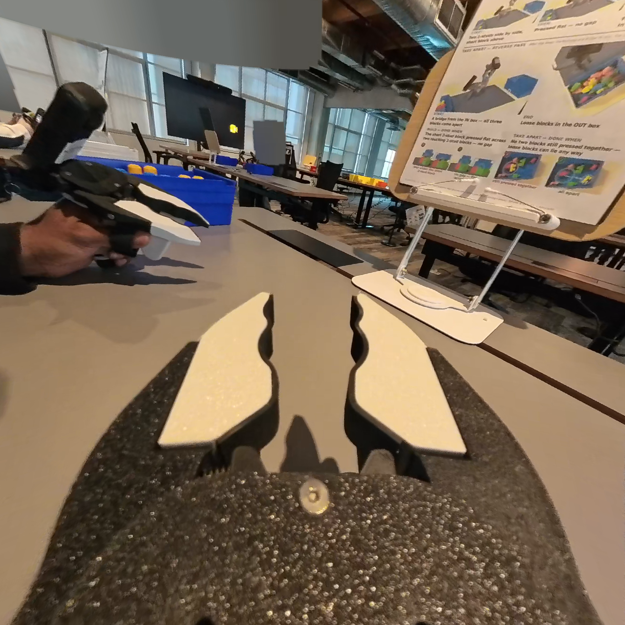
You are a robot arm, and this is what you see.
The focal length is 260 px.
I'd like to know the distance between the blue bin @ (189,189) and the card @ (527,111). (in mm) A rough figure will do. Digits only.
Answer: 585
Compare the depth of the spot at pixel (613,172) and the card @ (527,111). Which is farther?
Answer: card @ (527,111)
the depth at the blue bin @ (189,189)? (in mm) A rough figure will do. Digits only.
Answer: 549
